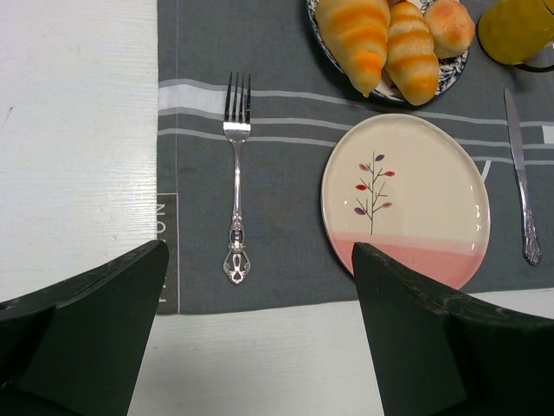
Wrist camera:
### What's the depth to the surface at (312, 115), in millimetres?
367 mm

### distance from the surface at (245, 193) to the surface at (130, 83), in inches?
6.1 in

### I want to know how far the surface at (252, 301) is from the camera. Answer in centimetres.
32.1 cm

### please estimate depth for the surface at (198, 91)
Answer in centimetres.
33.7 cm

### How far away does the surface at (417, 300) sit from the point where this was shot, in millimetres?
85 mm

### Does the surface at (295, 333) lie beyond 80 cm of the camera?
no

